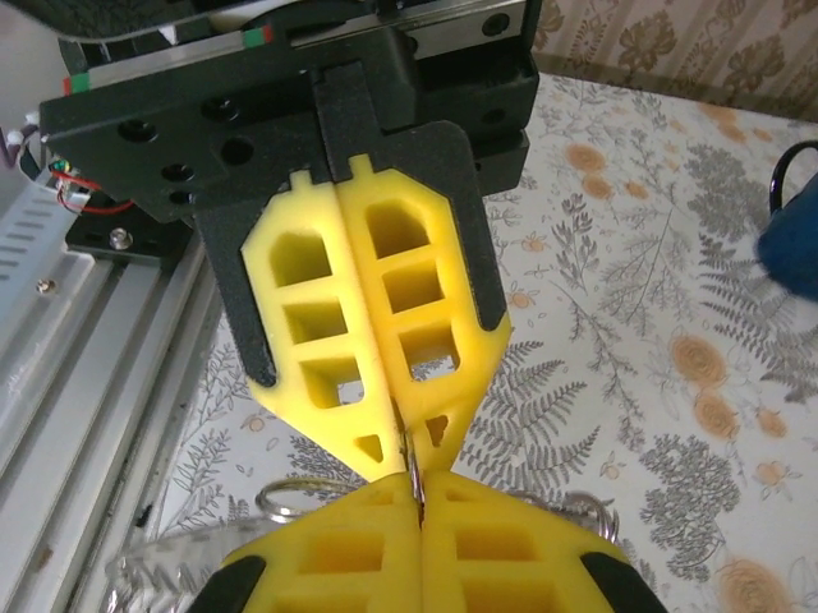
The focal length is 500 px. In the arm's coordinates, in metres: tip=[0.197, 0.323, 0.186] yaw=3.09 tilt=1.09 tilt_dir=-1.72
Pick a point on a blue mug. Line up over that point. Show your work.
Blue mug: pixel (787, 243)
Spot straight below the gripper: (350, 603)
Error right in the image ≈ 0.324 m
Error up in the image ≈ 0.241 m
Image right, in the arm's axes = (cos(yaw), sin(yaw)) = (cos(3.09), sin(3.09)) = (-0.999, 0.052)
Image up, in the arm's axes = (-sin(yaw), cos(yaw)) = (-0.052, -0.999)
Move = error right * image right + error up * image up = 0.324 * (-0.999, 0.052) + 0.241 * (-0.052, -0.999) = (-0.336, -0.224) m
Target = tip + move = (0.197, 0.323) + (-0.336, -0.224) = (-0.139, 0.099) m
Length of the move = sqrt((-0.336)^2 + (-0.224)^2) = 0.404 m
Lined up already (within 0.02 m)? 0.404 >= 0.02, so no
